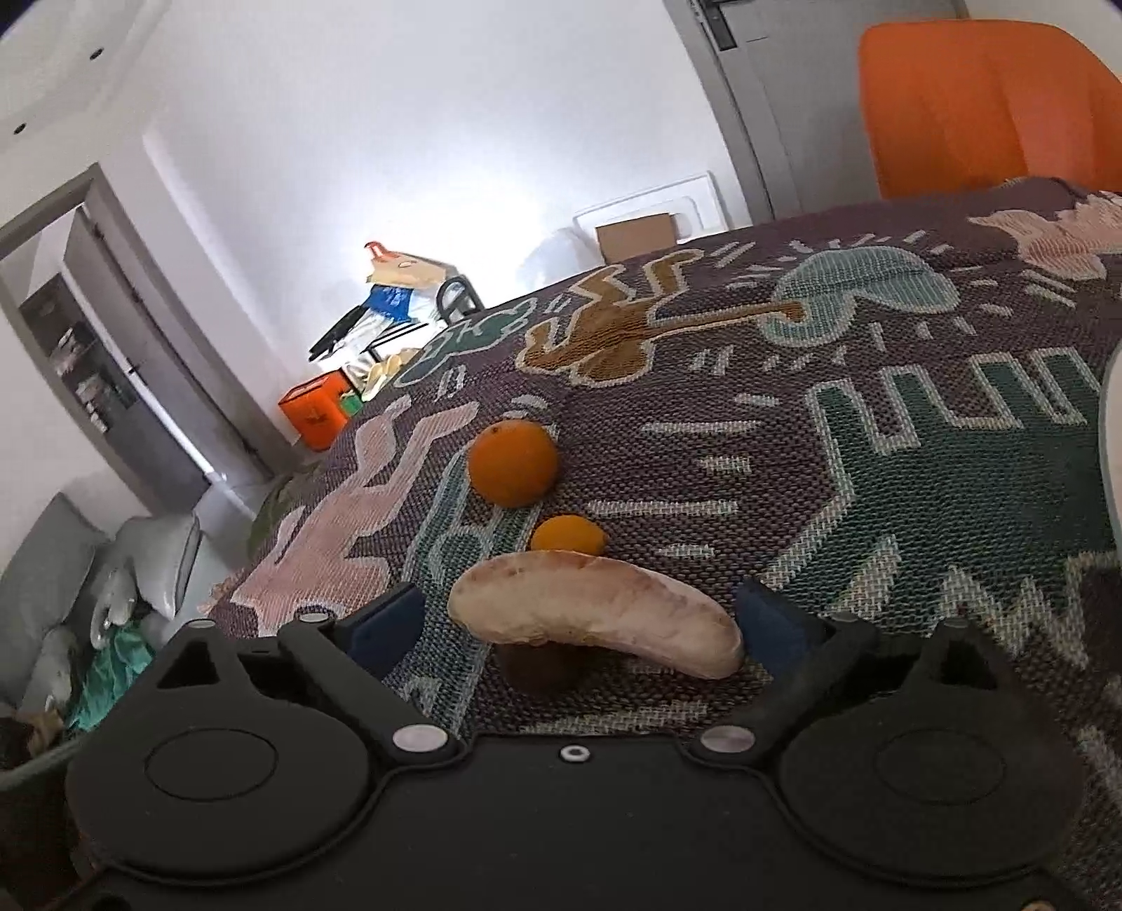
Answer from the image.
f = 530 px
the small orange fruit @ x=512, y=460 depth (from camera) (centimeters)	22.4
the small orange fruit @ x=512, y=460 breadth (centimeters)	4.1
